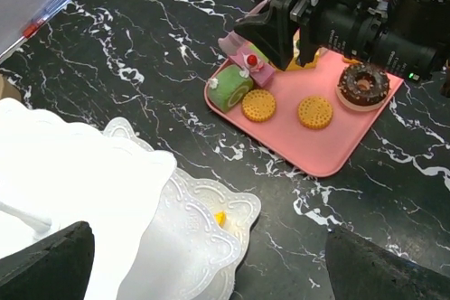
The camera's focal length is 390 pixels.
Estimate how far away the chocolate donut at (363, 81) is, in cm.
51.7
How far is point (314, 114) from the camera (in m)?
0.53
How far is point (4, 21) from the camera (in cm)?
60.3
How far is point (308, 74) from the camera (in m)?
0.56
